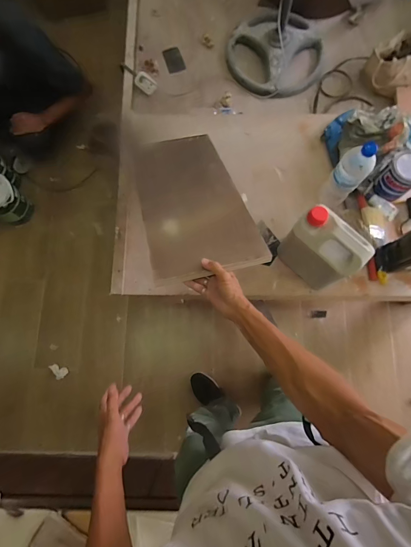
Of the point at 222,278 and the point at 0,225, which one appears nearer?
the point at 222,278

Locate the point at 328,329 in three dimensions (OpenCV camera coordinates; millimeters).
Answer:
(561, 255, 1405)

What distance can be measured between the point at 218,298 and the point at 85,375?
3.514 feet

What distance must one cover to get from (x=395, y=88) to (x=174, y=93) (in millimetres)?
855

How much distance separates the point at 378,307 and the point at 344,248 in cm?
90.9

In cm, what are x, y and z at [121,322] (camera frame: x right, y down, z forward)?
(-38.0, 22.5, 140.0)

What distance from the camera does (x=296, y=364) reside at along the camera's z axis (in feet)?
1.567

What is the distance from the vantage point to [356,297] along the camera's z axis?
0.907 metres

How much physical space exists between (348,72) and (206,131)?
0.746 m

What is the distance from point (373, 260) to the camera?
2.867ft

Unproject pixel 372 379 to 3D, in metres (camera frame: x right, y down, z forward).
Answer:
(0.734, 0.468, 1.358)

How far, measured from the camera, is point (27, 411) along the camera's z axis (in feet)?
4.450

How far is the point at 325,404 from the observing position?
0.426m

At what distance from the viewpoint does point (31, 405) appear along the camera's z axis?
1363 mm

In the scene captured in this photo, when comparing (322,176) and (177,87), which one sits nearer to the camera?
(322,176)

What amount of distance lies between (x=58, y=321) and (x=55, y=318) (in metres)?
0.022

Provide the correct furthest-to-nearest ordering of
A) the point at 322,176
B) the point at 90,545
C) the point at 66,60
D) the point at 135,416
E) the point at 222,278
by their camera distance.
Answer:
the point at 66,60
the point at 322,176
the point at 135,416
the point at 222,278
the point at 90,545

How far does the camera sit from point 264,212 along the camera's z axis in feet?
3.114

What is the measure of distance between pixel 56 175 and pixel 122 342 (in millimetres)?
928

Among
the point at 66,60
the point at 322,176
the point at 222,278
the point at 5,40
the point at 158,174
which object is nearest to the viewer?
the point at 222,278

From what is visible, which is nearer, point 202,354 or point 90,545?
point 90,545

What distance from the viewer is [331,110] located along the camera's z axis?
120.6cm

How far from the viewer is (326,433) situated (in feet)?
1.396
